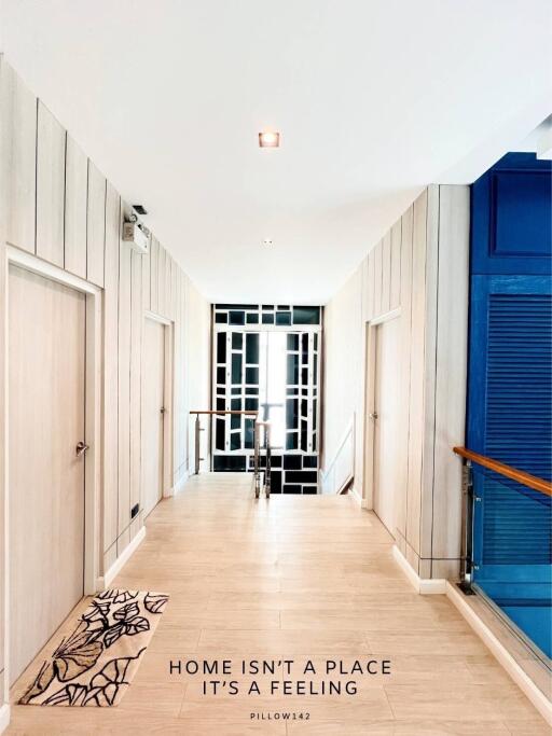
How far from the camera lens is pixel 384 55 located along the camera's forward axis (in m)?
1.59

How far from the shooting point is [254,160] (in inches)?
93.0

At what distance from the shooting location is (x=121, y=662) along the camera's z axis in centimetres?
202

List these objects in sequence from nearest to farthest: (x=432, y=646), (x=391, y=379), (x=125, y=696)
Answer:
1. (x=125, y=696)
2. (x=432, y=646)
3. (x=391, y=379)

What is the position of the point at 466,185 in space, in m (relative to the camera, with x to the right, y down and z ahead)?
(1.23, -1.18, 2.66)

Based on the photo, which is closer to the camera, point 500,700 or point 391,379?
point 500,700

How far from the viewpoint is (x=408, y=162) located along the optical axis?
2.37 m

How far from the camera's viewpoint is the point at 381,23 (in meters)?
1.44

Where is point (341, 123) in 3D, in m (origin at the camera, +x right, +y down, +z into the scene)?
(0.32, -1.20, 2.01)

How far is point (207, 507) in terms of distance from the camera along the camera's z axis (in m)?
4.27

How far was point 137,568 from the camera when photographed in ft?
9.69

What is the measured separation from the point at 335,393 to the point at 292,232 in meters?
3.41

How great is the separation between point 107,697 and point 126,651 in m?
0.28

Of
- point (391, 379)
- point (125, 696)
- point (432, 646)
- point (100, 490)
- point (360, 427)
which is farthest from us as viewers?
point (360, 427)

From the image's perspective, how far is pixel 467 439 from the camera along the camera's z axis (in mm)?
2664

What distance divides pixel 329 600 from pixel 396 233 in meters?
2.71

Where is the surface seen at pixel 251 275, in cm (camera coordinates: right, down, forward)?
(-31, -119, 527)

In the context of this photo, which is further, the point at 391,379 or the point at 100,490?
the point at 391,379

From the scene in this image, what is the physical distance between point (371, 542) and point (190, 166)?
3.12 metres

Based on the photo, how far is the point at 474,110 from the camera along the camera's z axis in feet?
6.27

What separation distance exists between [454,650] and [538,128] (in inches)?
115

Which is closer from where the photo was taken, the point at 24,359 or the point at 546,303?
the point at 24,359

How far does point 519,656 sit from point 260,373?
6107 mm
